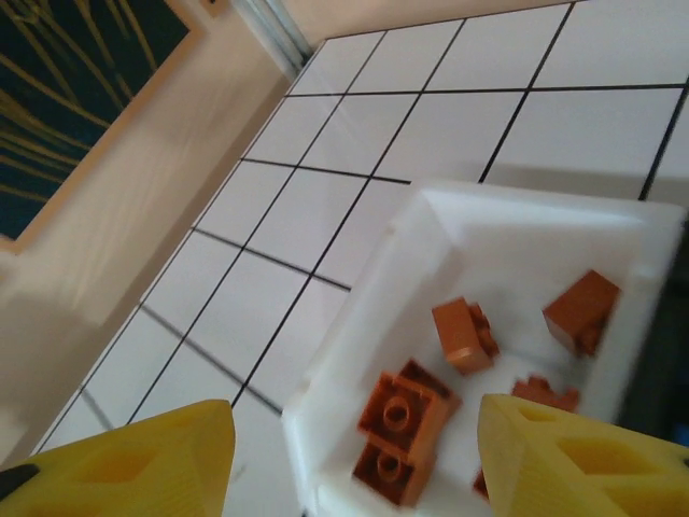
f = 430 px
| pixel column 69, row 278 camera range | 0.472 metres |
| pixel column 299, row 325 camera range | 0.327 metres |
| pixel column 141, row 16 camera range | 0.463 metres |
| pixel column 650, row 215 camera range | 0.159 metres |
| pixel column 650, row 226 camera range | 0.157 metres |
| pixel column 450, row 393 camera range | 0.224 metres |
